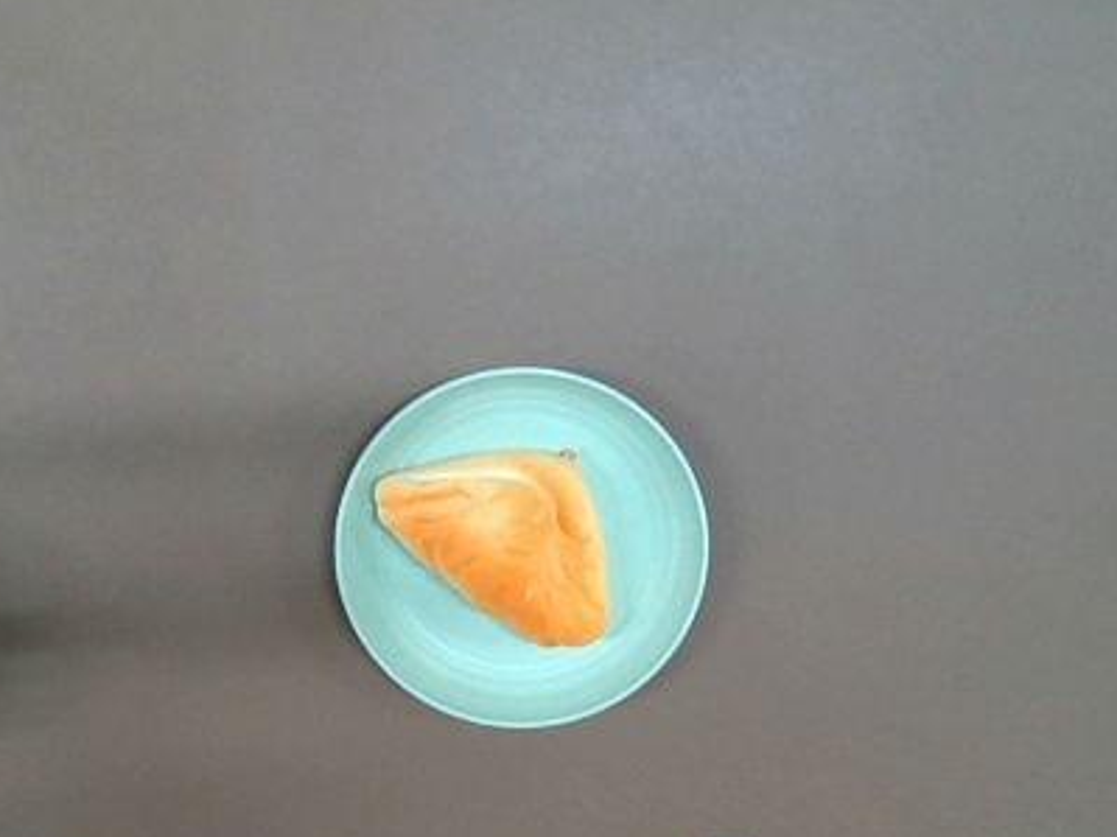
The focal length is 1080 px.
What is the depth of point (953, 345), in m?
0.58
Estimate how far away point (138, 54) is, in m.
0.56
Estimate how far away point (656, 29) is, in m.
0.55
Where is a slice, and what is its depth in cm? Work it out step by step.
Pixel: (508, 524)
Edge pixels: (422, 562), (603, 542)
Span in pixels = √((603 - 422)² + (562 - 542)²) = 182 px
Actual span ≈ 9.7 cm
Distance = focal length · actual span / span in pixels = 1080 · 9.7 / 182 = 57.6 cm
